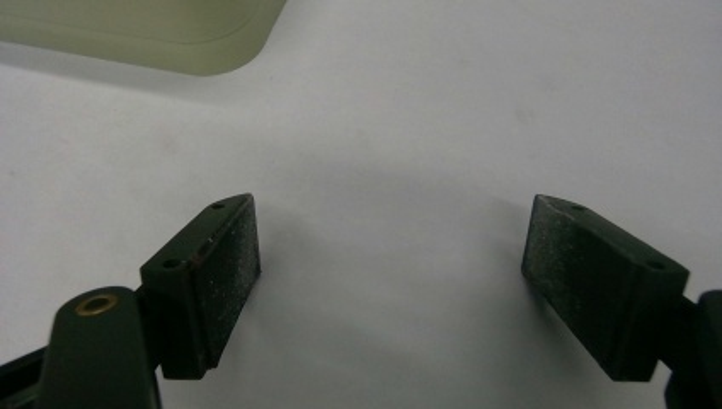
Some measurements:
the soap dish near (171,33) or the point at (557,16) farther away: point at (557,16)
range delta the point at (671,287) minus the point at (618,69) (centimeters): -8
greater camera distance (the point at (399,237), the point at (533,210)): point at (399,237)
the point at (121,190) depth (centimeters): 11
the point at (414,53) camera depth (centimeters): 14
